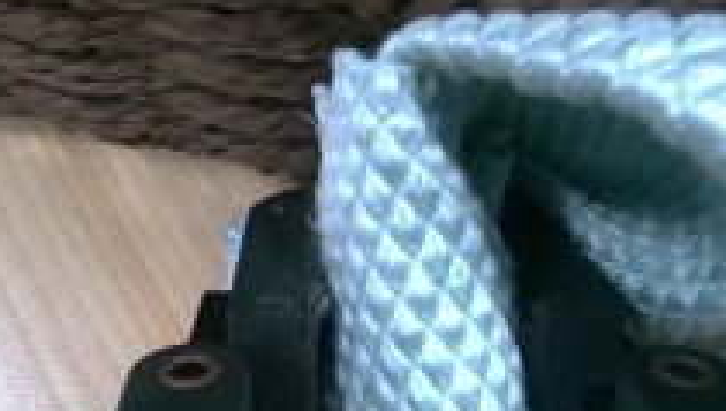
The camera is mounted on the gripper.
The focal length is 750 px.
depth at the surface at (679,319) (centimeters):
8.5
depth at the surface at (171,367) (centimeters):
7.0
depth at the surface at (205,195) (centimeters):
12.7
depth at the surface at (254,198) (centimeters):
12.7
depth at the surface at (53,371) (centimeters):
11.8
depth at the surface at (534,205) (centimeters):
9.1
